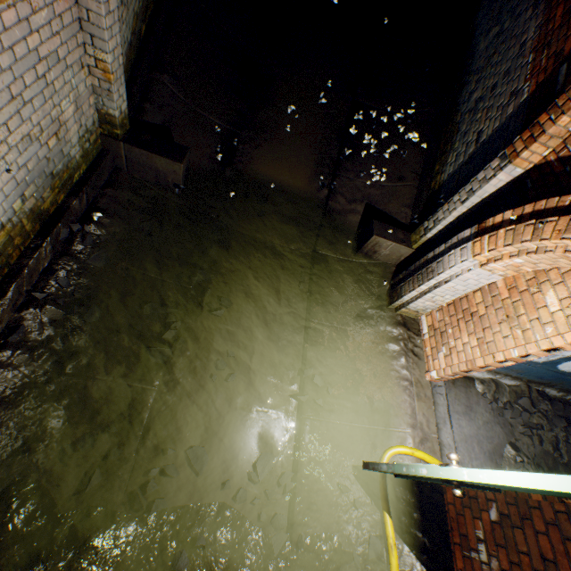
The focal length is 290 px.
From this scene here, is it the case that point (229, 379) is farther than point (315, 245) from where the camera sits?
No

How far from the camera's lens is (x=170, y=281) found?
11.8ft

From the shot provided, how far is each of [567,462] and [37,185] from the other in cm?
721

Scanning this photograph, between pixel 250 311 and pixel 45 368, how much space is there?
2195 mm

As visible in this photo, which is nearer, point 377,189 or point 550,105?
point 550,105

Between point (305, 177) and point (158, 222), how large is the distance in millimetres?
2474

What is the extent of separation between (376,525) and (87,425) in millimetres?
3047

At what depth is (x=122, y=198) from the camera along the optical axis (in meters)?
3.61

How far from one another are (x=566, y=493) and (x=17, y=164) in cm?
441

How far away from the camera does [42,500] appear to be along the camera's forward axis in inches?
89.4

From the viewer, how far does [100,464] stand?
2562mm

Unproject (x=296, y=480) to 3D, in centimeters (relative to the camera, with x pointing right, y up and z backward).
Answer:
(12, -209, -306)

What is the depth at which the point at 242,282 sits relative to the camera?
4.09m

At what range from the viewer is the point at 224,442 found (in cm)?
309

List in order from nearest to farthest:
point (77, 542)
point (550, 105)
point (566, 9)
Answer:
1. point (77, 542)
2. point (550, 105)
3. point (566, 9)

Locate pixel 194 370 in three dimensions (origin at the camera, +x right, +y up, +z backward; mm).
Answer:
(-1065, -993, -3326)

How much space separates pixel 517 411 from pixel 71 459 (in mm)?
5366

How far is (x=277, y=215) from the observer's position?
4672 millimetres

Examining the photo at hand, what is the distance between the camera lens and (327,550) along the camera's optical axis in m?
2.77

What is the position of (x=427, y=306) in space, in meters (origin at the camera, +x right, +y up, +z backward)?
(1.97, -0.29, -3.95)

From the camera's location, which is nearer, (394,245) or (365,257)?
(394,245)

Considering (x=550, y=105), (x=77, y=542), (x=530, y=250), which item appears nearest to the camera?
(x=77, y=542)

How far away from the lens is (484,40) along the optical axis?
4.42 meters
